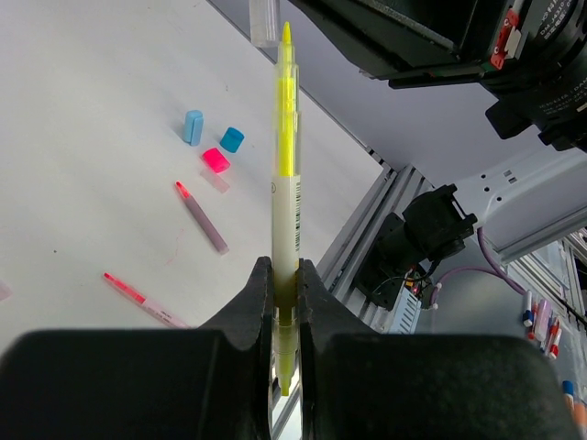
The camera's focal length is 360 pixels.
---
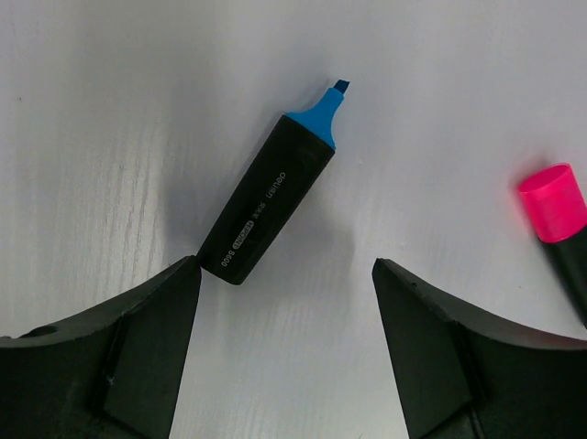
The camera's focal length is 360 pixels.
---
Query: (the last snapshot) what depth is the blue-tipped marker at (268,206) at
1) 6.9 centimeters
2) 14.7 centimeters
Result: 2)
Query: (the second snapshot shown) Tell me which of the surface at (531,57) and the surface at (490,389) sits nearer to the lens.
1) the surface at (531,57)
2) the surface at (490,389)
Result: 2)
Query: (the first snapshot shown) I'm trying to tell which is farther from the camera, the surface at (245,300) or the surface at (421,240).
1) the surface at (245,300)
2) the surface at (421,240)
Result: 2)
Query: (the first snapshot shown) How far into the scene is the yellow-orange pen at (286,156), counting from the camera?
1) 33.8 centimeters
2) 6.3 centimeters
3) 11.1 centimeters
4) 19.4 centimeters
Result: 3)
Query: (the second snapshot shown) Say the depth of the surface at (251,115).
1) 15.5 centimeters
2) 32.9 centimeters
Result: 1)
